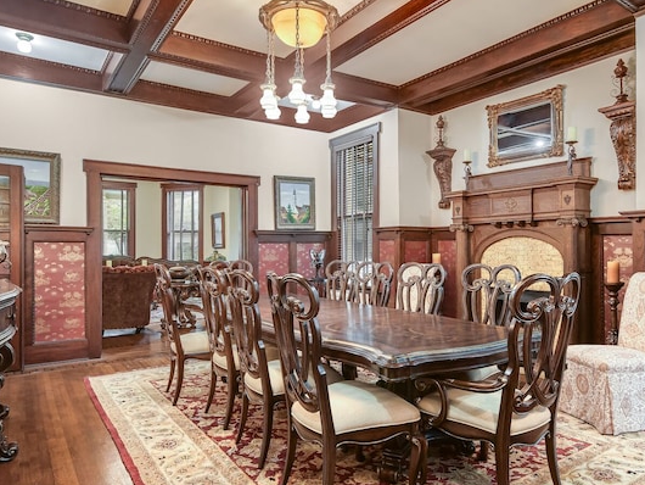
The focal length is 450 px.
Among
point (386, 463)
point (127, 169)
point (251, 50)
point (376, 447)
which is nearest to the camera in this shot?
point (386, 463)

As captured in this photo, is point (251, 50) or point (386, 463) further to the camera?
point (251, 50)

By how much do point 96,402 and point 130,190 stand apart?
7.45 meters

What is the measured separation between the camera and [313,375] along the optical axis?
1.85 m

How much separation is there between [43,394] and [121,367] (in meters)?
0.91

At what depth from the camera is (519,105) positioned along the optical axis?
181 inches

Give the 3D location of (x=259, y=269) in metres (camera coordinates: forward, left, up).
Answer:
(6.22, 0.84, -0.37)

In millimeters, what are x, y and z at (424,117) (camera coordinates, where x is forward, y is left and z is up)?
(5641, -1284, 1567)

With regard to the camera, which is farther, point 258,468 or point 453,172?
point 453,172

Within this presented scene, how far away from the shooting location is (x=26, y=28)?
3563 mm

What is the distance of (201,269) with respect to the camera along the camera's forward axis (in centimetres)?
311

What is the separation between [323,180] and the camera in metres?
6.65

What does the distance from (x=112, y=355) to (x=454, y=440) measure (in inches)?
163

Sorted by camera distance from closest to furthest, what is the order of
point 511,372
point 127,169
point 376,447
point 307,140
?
point 511,372 < point 376,447 < point 127,169 < point 307,140

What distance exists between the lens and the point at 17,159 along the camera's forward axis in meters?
4.66

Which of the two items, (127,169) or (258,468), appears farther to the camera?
(127,169)

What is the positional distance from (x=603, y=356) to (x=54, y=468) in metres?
3.26

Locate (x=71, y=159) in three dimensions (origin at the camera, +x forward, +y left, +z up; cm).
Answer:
(495, 265, 88)

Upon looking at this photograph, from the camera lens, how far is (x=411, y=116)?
555 cm

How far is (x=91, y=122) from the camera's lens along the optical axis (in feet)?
16.7

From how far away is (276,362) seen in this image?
9.12ft

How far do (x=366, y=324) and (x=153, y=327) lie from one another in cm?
547

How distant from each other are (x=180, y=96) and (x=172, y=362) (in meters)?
3.35
